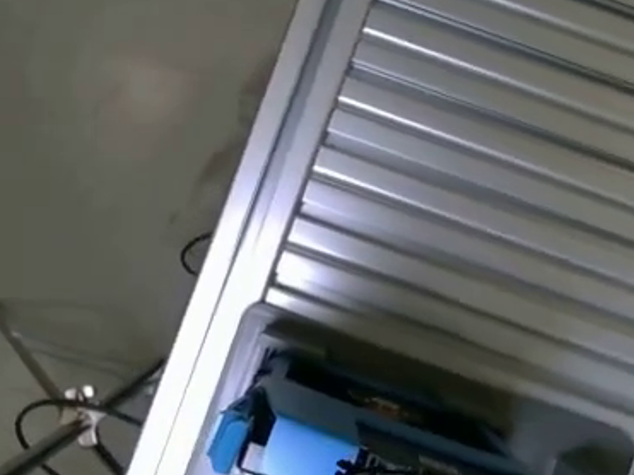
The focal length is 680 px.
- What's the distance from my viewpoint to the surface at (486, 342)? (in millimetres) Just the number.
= 355
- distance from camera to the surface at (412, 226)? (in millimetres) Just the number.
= 358
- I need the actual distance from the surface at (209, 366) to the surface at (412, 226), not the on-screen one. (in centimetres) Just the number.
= 13.1
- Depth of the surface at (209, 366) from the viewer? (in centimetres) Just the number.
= 35.5
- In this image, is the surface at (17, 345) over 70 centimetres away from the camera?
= yes
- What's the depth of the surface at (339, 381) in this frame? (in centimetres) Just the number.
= 30.4
